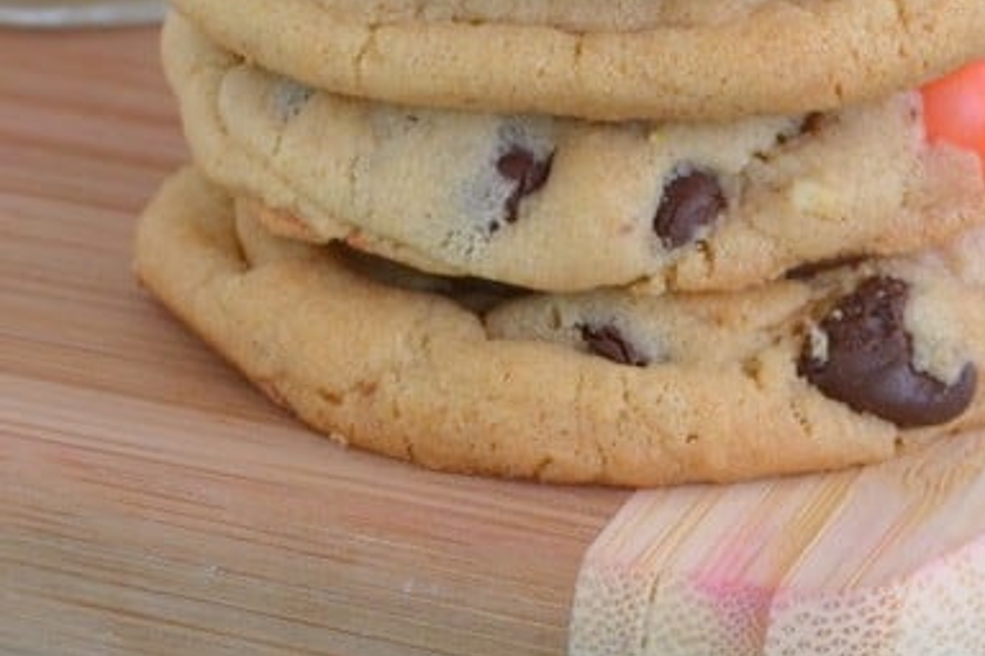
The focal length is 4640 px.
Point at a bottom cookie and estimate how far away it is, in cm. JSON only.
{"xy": [652, 352], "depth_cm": 35.1}
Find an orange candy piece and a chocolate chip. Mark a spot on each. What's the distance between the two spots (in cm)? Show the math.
Orange candy piece: at (970, 114), depth ≈ 35.2 cm
Chocolate chip: at (881, 360), depth ≈ 34.9 cm
Offset across the image ≈ 2.0 cm
Depth offset = 35.2 − 34.9 = 0.3 cm
Straight-line distance = √(offset across the image² + depth offset²) = √(2.0² + 0.3²) = 2.0 cm
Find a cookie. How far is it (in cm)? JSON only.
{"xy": [706, 16], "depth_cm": 34.2}
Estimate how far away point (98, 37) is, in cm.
43.6
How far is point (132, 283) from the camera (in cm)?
38.0
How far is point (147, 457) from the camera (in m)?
0.348
